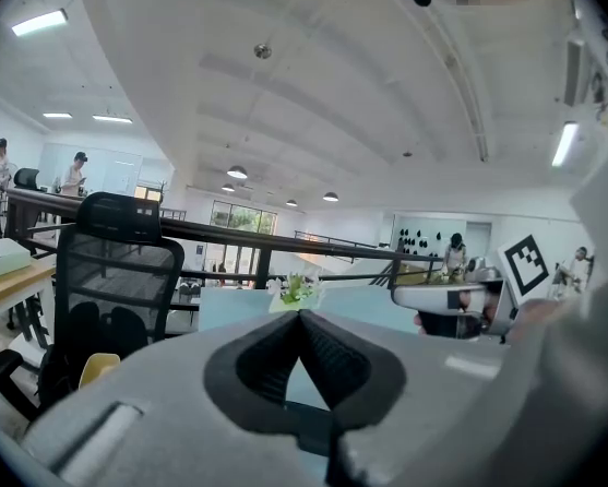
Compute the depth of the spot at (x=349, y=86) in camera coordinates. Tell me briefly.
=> 2.09 m or so.
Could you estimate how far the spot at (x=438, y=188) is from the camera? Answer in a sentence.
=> That's 3.55 m.
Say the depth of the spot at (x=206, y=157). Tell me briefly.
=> Maybe 4.55 m.
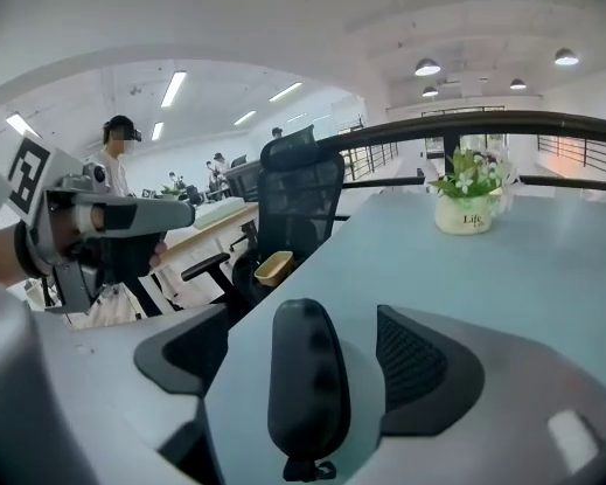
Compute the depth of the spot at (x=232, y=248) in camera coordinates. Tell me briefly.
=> 2.35 m or so.
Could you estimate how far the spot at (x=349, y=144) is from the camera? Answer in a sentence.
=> That's 0.64 m.
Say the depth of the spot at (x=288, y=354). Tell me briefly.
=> Maybe 0.15 m.
